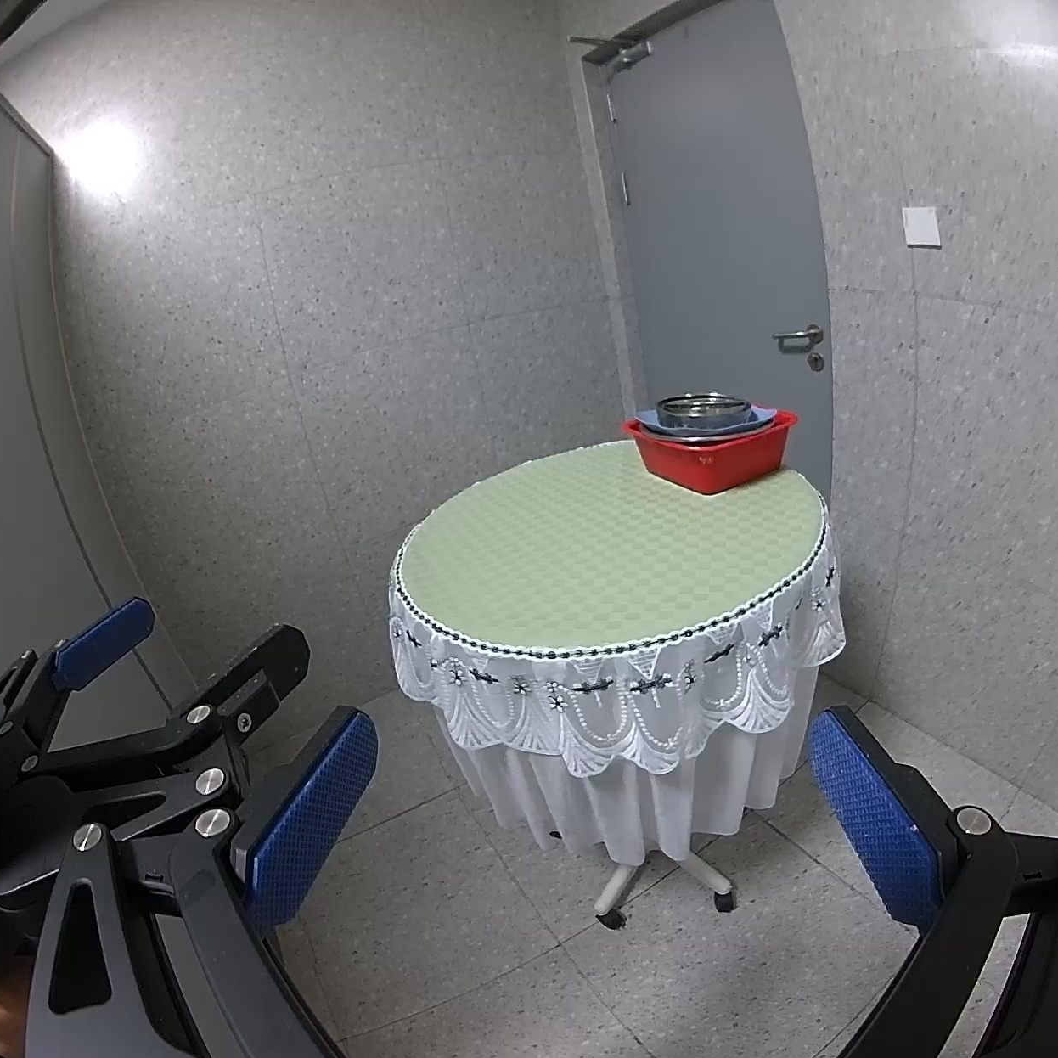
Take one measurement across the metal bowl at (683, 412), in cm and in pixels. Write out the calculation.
True size ~ 14.1 cm
Opposite edges: (655, 410), (751, 410)
Size in pixels = 751 - 655 = 96 px
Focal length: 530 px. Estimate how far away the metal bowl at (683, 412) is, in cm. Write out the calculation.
Distance = focal length * true size / size in pixels = 530 * 14.1 / 96 = 77.8 cm
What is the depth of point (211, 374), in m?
1.207
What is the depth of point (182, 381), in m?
1.161
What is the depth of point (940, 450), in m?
1.033
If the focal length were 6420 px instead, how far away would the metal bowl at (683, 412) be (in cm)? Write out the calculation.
Distance = focal length * true size / size in pixels = 6420 * 14.1 / 96 = 942.9 cm
